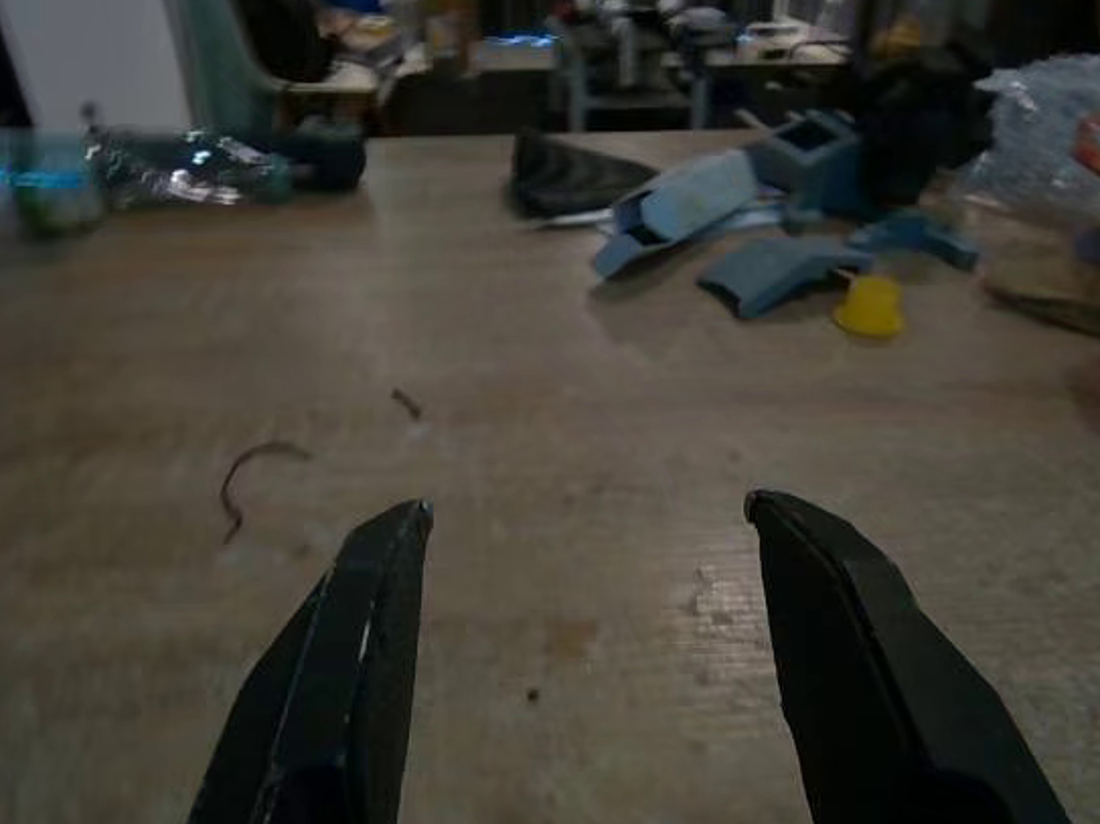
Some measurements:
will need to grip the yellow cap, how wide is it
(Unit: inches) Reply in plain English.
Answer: 0.9 inches wide.
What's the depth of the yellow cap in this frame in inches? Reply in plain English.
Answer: 13.6 inches from the camera.
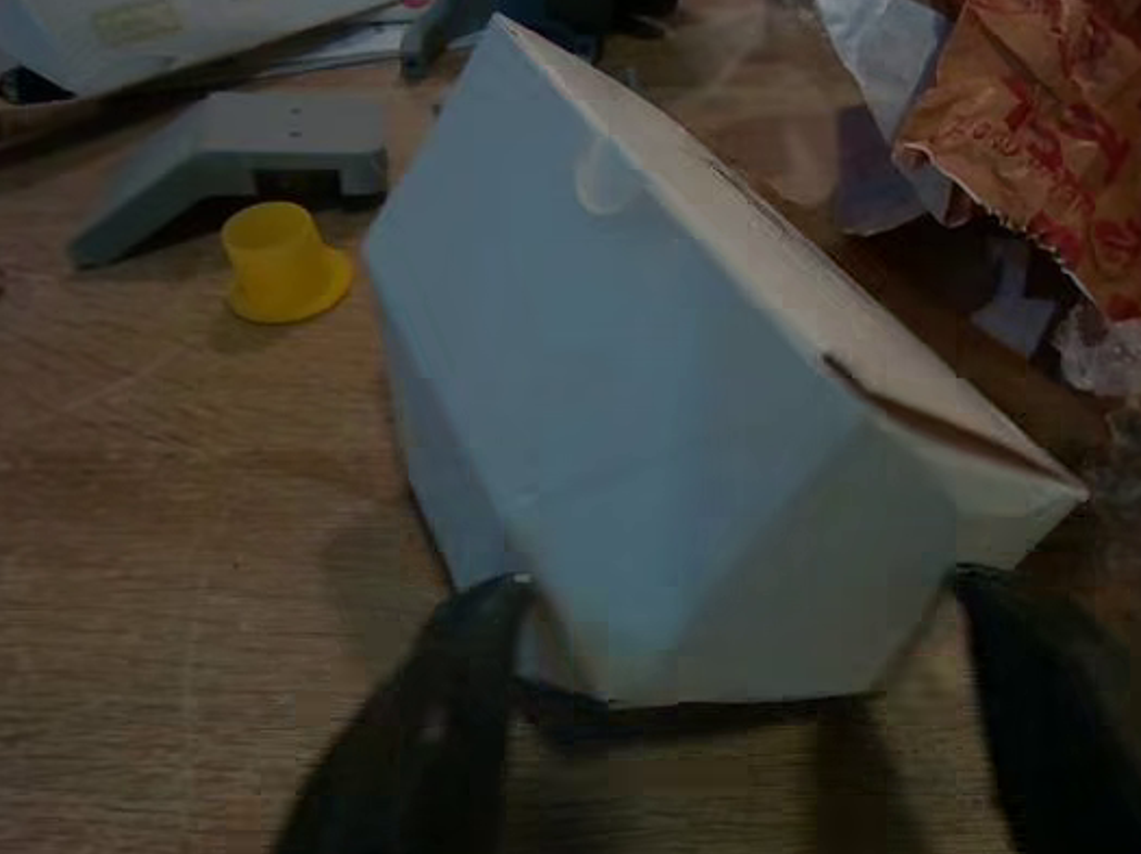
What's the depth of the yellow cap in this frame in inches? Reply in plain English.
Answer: 7.8 inches from the camera.
